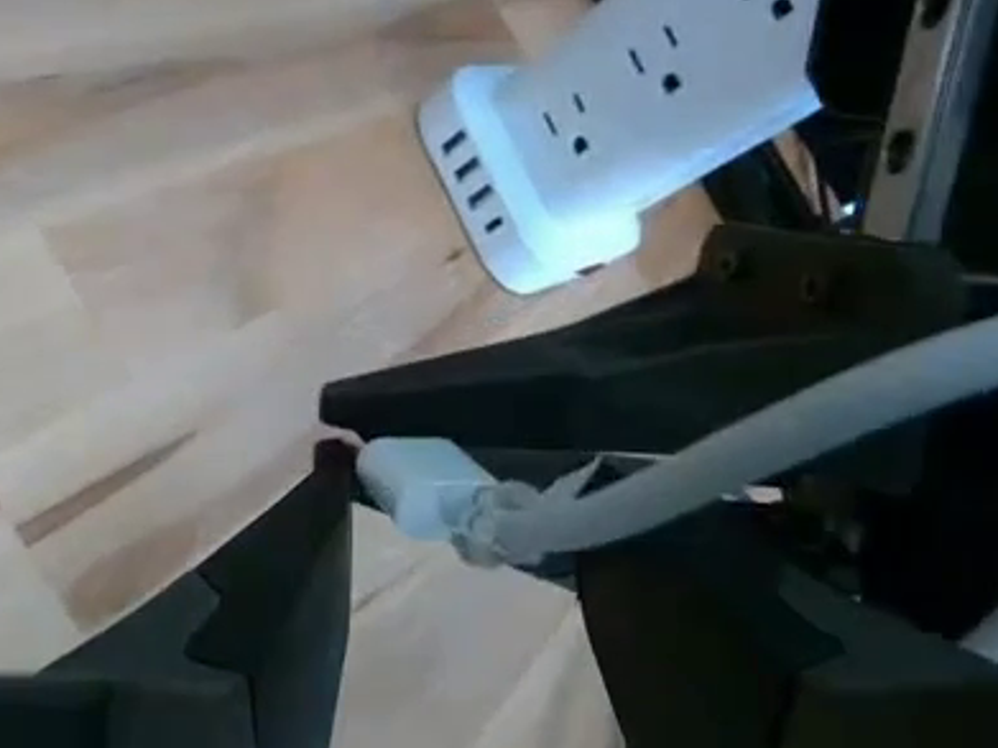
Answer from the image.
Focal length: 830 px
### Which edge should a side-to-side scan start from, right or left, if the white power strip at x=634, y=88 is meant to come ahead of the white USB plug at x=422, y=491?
Right

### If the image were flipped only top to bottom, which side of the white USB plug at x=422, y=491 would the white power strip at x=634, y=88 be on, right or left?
Right

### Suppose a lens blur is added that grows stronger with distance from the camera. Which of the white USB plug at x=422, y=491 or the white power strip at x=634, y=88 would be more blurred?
The white power strip

